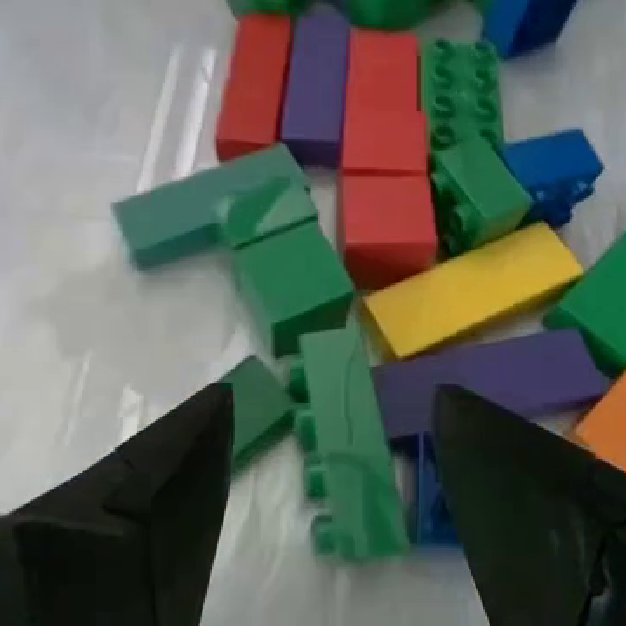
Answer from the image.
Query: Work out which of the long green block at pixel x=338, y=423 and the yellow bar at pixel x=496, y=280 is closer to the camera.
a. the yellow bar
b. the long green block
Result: b. the long green block
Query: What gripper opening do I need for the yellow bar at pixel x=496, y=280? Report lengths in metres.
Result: 0.024 m.
